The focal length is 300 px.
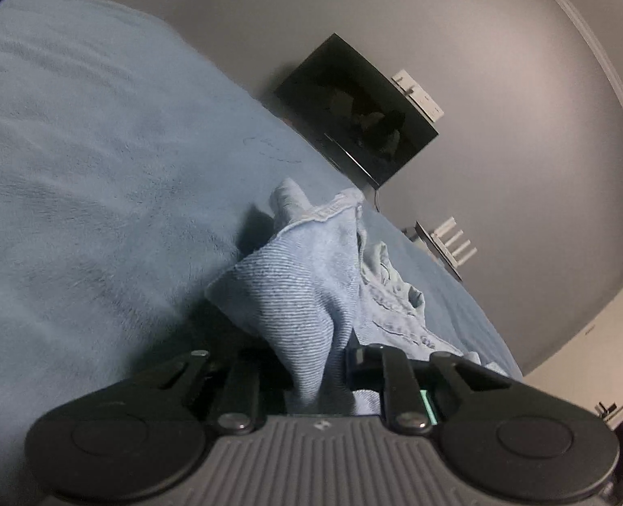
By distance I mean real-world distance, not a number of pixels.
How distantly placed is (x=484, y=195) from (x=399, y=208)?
1.901ft

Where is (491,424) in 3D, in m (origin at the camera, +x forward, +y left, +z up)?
(0.049, -0.040, -0.038)

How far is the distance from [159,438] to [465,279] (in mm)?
2082

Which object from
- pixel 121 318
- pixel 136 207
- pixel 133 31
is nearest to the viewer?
pixel 121 318

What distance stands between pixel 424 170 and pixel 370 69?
670 millimetres

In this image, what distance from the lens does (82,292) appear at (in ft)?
0.409

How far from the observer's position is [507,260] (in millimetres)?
1745

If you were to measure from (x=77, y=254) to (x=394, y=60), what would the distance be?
1833 millimetres

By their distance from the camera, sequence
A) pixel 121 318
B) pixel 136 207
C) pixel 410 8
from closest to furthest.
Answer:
pixel 121 318 < pixel 136 207 < pixel 410 8

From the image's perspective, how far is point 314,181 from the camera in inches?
22.86

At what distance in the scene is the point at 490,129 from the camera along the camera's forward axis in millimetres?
1496

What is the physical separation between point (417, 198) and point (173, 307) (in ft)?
5.705

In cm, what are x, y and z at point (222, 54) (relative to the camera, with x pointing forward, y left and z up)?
(147.5, 54.9, 121.8)

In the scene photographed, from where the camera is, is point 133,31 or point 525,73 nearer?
point 133,31

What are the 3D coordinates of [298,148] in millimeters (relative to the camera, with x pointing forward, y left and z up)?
(674, 31, 247)

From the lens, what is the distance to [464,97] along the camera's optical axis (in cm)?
145.6

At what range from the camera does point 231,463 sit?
0.045 meters

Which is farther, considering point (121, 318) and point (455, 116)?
point (455, 116)

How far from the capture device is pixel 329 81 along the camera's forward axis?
141.7 cm

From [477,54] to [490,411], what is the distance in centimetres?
206.6

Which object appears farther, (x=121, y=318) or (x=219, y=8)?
(x=219, y=8)

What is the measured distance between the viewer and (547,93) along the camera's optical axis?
1.321 meters

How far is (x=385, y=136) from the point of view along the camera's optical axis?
4.965ft
